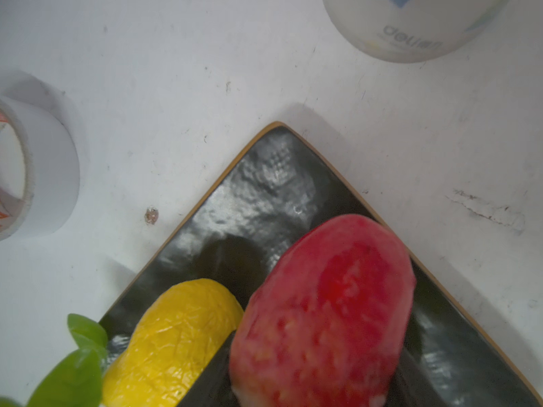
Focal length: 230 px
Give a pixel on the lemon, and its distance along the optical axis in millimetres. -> (171, 345), 102 millimetres
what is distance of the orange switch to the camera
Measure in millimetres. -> Orange switch not visible
